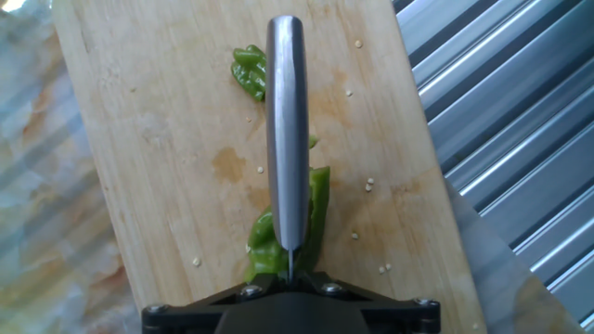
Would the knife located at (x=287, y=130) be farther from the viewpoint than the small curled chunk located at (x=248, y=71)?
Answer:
Nope.
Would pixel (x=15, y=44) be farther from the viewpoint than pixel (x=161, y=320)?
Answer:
Yep.
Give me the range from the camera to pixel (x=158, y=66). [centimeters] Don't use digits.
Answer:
Thirty centimetres.
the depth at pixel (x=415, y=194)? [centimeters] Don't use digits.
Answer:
Thirty centimetres.
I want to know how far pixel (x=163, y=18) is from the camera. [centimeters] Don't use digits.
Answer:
Thirty centimetres.
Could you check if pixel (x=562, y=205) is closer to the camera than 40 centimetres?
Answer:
Yep.
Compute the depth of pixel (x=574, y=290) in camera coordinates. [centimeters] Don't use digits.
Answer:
Thirty-two centimetres.
